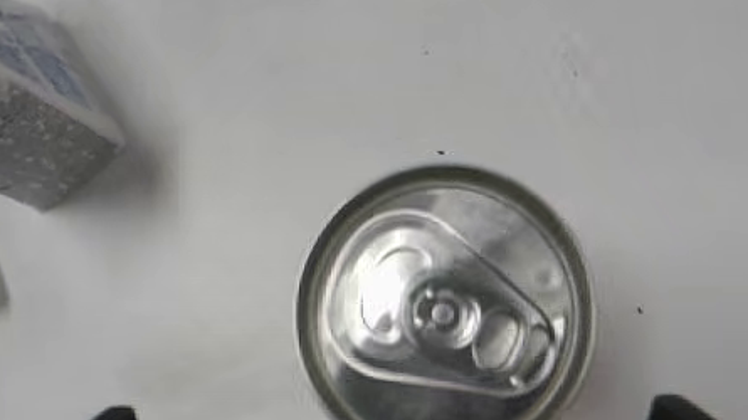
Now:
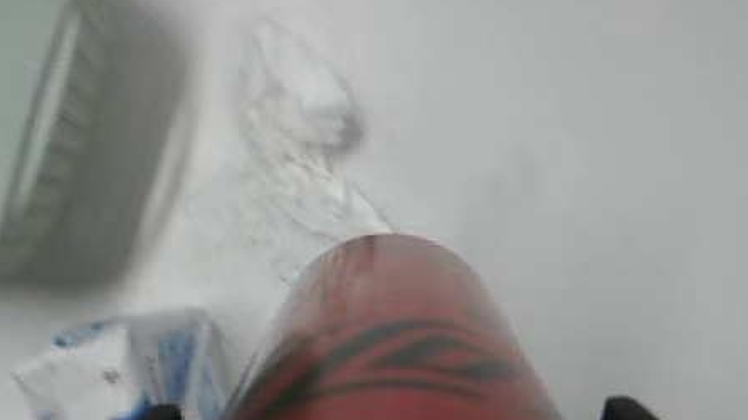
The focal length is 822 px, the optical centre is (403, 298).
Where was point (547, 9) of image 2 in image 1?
out of view
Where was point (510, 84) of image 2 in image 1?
out of view
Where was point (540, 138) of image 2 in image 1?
out of view
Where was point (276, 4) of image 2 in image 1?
out of view
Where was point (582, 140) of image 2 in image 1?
out of view
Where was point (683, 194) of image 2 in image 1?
out of view
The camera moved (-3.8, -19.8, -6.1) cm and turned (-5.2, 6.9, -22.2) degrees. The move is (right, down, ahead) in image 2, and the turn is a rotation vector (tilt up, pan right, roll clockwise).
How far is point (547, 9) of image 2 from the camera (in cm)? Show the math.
Same point in image 1: out of view, so can't triangulate
Depth ≈ 34.8 cm
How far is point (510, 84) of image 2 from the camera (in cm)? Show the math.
Same point in image 1: out of view, so can't triangulate
Depth ≈ 34.8 cm
